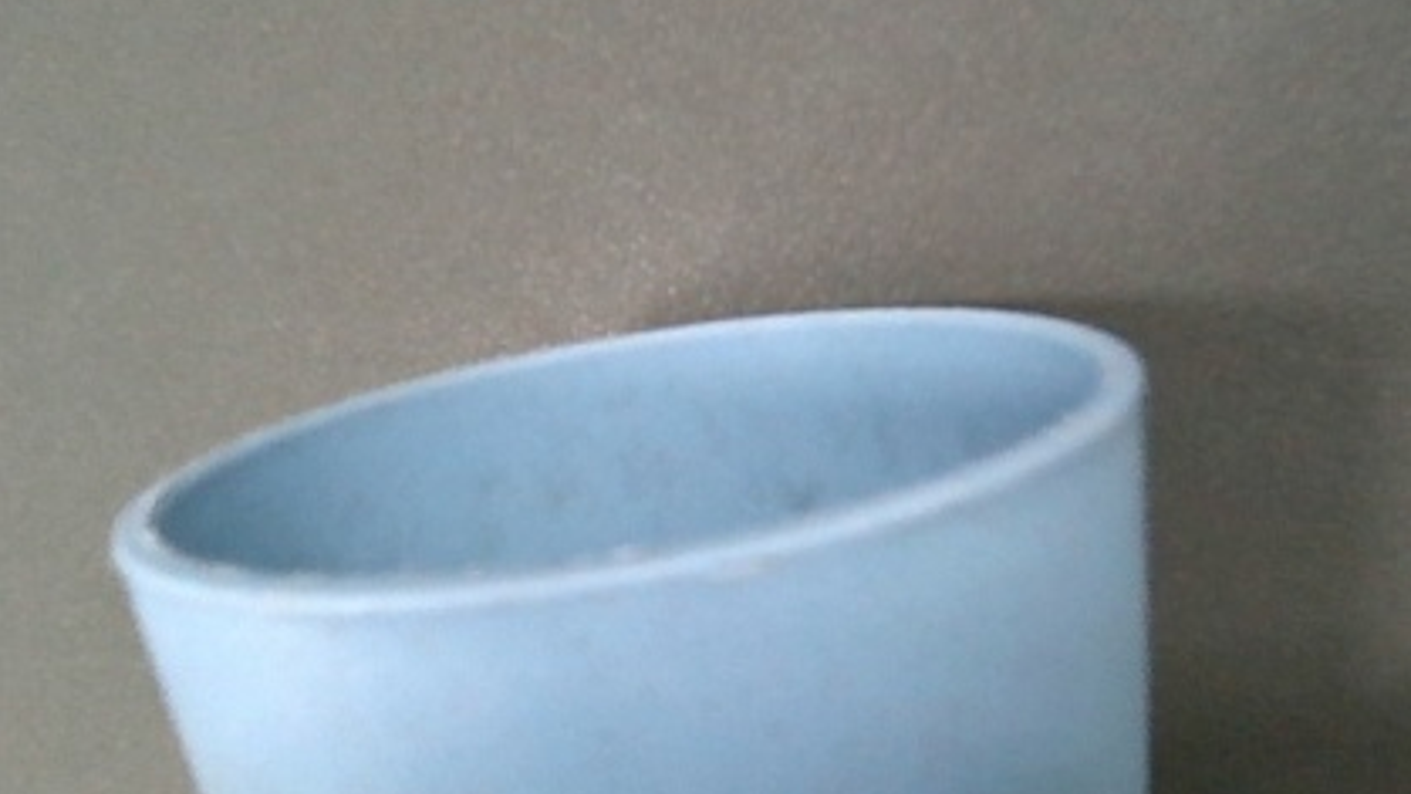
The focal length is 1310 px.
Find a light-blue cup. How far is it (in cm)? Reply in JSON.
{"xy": [656, 701], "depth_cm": 8.1}
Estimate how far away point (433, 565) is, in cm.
13.7
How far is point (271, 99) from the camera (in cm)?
15.4
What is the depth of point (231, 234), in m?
0.159
